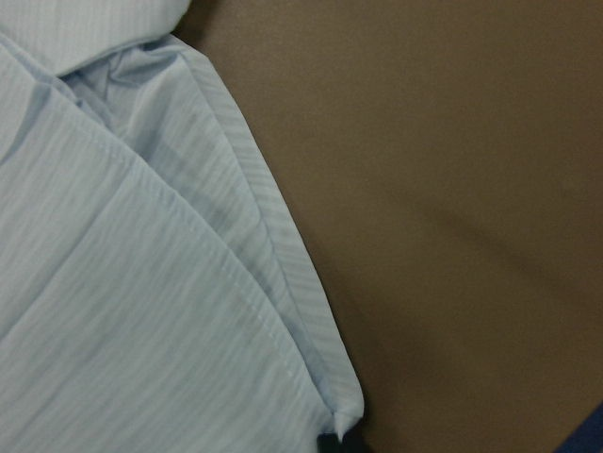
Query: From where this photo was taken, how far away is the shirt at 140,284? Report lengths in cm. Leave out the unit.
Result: 16.7
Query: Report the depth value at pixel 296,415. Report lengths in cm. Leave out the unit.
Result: 15.2
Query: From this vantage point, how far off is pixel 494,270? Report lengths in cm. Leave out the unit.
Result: 14.9
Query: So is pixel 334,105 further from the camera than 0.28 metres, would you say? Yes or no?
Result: no
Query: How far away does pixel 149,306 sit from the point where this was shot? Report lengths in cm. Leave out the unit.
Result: 16.5
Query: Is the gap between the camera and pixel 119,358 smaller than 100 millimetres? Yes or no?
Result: no
